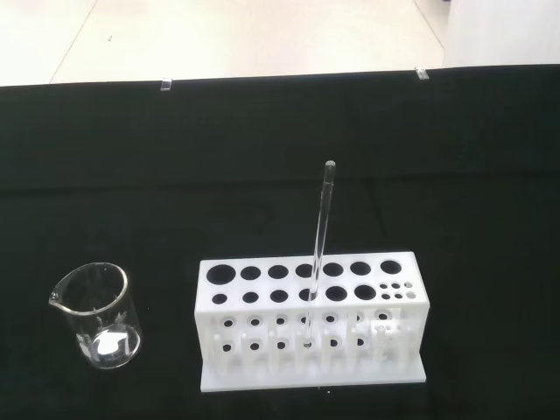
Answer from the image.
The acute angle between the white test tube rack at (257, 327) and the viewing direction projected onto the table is 89 degrees.
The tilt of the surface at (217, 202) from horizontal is 0 degrees.
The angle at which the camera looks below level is 40 degrees.
